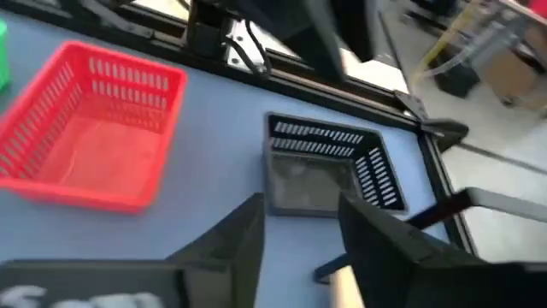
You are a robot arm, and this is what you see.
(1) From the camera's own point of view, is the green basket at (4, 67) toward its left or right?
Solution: Left.
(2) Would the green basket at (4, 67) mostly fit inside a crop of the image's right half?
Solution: No.
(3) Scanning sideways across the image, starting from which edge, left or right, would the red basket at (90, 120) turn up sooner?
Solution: Left.
